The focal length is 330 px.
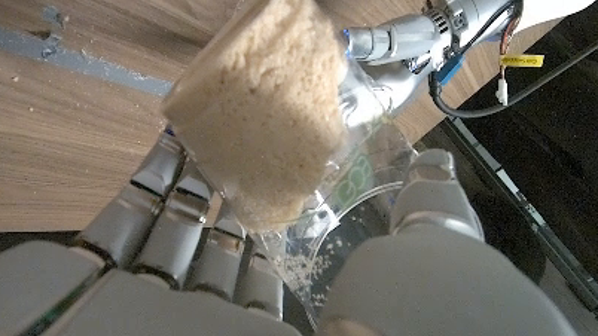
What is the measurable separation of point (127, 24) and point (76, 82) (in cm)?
7.5

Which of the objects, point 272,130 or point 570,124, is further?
point 570,124

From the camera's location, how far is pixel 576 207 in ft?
3.508

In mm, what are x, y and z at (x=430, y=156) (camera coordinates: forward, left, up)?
(123, -44, 2)

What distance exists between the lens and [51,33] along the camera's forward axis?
0.885 ft

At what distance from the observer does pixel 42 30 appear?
26.4cm

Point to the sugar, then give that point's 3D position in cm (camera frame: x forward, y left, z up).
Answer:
(262, 101), at (10.3, 1.2, 1.8)

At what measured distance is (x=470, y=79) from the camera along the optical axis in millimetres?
735

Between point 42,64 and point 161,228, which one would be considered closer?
point 161,228

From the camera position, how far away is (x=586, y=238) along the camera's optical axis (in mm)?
1106

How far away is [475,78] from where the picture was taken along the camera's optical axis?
74.3 cm

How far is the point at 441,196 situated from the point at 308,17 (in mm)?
61

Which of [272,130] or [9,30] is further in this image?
[9,30]

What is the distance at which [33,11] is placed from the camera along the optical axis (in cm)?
25.1

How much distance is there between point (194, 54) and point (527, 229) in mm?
1305

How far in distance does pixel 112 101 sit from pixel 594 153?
1.102 m

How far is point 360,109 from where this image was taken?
0.395ft

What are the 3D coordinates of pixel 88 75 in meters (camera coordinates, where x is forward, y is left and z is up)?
(0.313, 0.209, 0.085)
